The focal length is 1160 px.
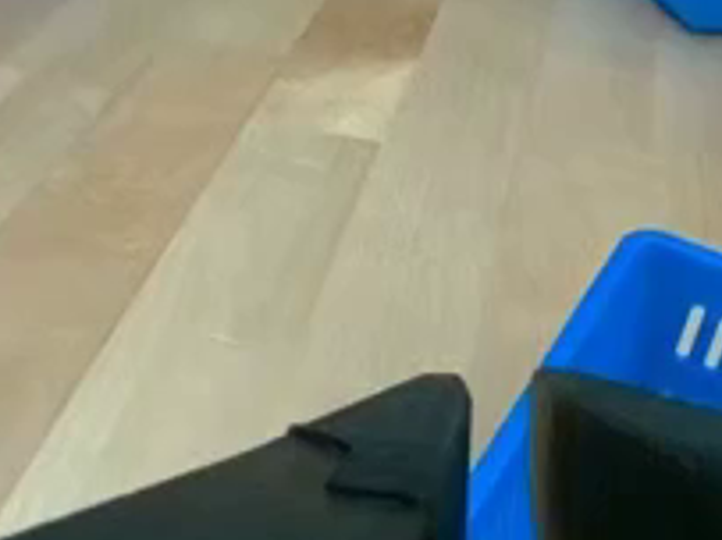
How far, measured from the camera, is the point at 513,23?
19.14 inches

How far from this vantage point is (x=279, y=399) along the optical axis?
293 mm

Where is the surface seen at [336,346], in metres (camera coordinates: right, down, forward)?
(-0.007, 0.020, 0.311)

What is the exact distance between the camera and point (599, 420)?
0.085 metres

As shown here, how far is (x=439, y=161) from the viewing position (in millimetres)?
392

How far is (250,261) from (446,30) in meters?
0.182

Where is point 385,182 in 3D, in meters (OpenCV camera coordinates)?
(0.008, -0.029, 0.378)

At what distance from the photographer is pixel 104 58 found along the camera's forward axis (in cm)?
42.3

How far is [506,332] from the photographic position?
1.065 ft

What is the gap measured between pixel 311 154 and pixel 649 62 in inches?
6.59

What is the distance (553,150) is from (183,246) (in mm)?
143

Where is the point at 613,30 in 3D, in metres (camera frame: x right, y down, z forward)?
(0.110, -0.104, 0.494)

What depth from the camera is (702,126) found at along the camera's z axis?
435mm

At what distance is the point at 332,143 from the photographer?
393mm

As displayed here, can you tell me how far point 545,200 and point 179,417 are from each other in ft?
0.509

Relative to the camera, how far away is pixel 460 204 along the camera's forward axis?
37.4 cm
